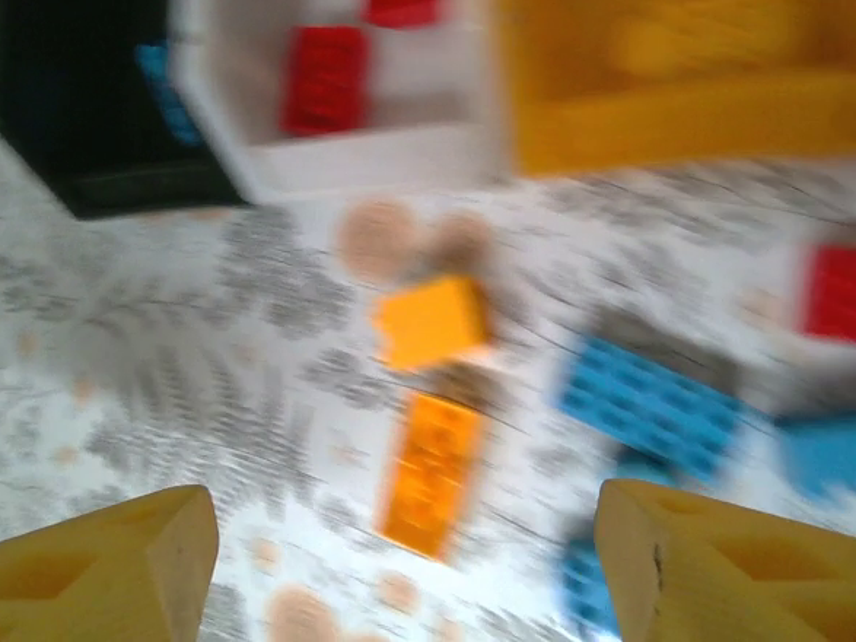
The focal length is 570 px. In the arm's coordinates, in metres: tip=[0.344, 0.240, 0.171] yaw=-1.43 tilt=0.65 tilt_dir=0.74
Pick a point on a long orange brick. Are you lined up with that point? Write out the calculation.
Long orange brick: at (432, 472)
Going straight down, the gripper lands at: (552, 405)
Error right in the image ≈ -0.047 m
Error up in the image ≈ -0.027 m
Image right, in the arm's axes = (cos(yaw), sin(yaw)) = (cos(-1.43), sin(-1.43)) = (0.140, -0.990)
Image up, in the arm's axes = (-sin(yaw), cos(yaw)) = (0.990, 0.140)
Move = error right × image right + error up × image up = -0.047 × (0.140, -0.990) + (-0.027) × (0.990, 0.140) = (-0.033, 0.043) m
New position = tip + move = (0.344, 0.240) + (-0.033, 0.043) = (0.311, 0.283) m
Distance to move = √((-0.033)² + 0.043²) = 0.054 m
Lined up (within 0.02 m)? 0.054 ≥ 0.02, so no
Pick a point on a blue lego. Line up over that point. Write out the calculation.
Blue lego: at (162, 88)
Going straight down, the gripper lands at: (552, 405)
Error right in the image ≈ -0.185 m
Error up in the image ≈ 0.158 m
Image right, in the arm's axes = (cos(yaw), sin(yaw)) = (cos(-1.43), sin(-1.43)) = (0.140, -0.990)
Image up, in the arm's axes = (-sin(yaw), cos(yaw)) = (0.990, 0.140)
Move = error right × image right + error up × image up = -0.185 × (0.140, -0.990) + 0.158 × (0.990, 0.140) = (0.131, 0.205) m
New position = tip + move = (0.344, 0.240) + (0.131, 0.205) = (0.475, 0.445) m
Distance to move = √(0.131² + 0.205²) = 0.243 m
Already lined up (within 0.02 m)? 0.243 ≥ 0.02, so no
